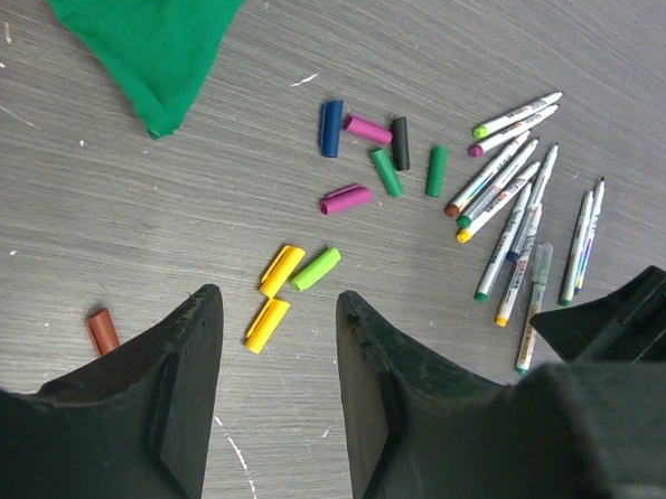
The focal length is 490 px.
the brown cap seen at (99, 322) left-right offset = Left 4.2 inches.
left/right shift for the pen seen at (544, 252) = Right 10.6 inches.
left/right shift for the yellow cap seen at (266, 321) = Left 0.4 inches.
